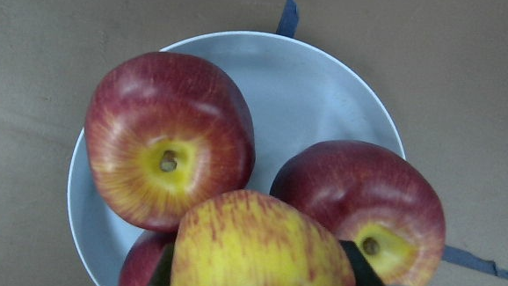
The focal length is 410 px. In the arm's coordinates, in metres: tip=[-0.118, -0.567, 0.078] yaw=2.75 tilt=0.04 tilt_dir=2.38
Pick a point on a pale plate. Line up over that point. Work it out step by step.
Pale plate: at (333, 92)
Spot straight below the gripper: (245, 200)
Error right in the image ≈ 0.047 m
Error up in the image ≈ 0.063 m
Image right, in the arm's axes = (cos(yaw), sin(yaw)) = (cos(2.75), sin(2.75)) = (-0.924, 0.382)
Image up, in the arm's axes = (-sin(yaw), cos(yaw)) = (-0.382, -0.924)
Move = error right * image right + error up * image up = 0.047 * (-0.924, 0.382) + 0.063 * (-0.382, -0.924) = (-0.067, -0.040) m
Goal = tip + move = (-0.118, -0.567) + (-0.067, -0.040) = (-0.185, -0.607) m
Length of the move = sqrt((-0.067)^2 + (-0.040)^2) = 0.078 m
Lined up before moving (within 0.02 m)? 0.078 >= 0.02, so no
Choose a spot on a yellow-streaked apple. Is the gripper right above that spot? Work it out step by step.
Yellow-streaked apple: at (262, 265)
Spot straight below the gripper: (245, 200)
Error right in the image ≈ -0.004 m
Error up in the image ≈ 0.025 m (as if seen from straight overhead; perspective puts the point's pixel below the landing spot)
Image right, in the arm's axes = (cos(yaw), sin(yaw)) = (cos(2.75), sin(2.75)) = (-0.924, 0.382)
Image up, in the arm's axes = (-sin(yaw), cos(yaw)) = (-0.382, -0.924)
Move = error right * image right + error up * image up = -0.004 * (-0.924, 0.382) + 0.025 * (-0.382, -0.924) = (-0.006, -0.025) m
Goal = tip + move = (-0.118, -0.567) + (-0.006, -0.025) = (-0.124, -0.592) m
Length of the move = sqrt((-0.006)^2 + (-0.025)^2) = 0.026 m
Lined up (within 0.02 m)? 0.026 >= 0.02, so no
